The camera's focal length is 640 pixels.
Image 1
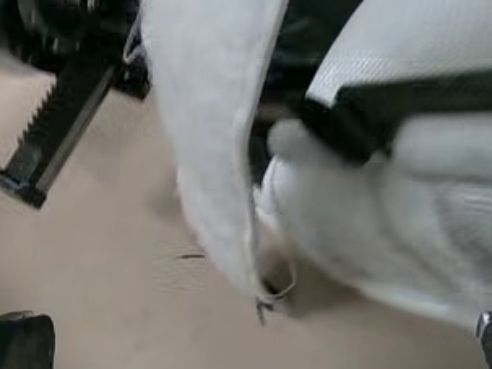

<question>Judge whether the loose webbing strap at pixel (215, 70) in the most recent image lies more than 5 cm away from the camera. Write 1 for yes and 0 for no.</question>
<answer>1</answer>
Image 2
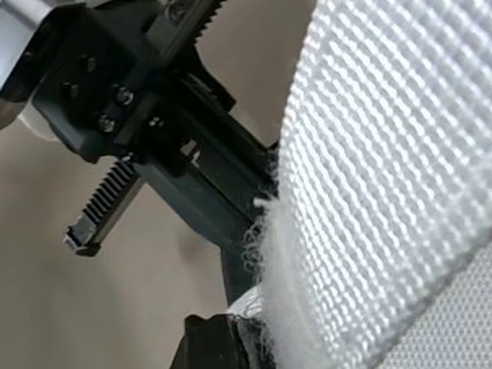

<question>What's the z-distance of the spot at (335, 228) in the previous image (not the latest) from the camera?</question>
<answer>13.2 cm from the camera.</answer>
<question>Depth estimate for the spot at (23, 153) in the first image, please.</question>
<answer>It's roughly 16.3 cm from the lens.</answer>
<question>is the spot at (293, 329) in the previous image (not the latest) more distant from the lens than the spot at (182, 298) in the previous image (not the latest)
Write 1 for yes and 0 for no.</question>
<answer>0</answer>
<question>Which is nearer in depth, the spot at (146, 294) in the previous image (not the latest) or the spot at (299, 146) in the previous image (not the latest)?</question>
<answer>The spot at (299, 146) in the previous image (not the latest) is in front.</answer>
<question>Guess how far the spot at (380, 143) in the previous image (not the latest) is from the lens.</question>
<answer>The depth is 10.2 cm.</answer>
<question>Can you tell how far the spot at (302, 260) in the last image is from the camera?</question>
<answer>Around 6.8 cm.</answer>
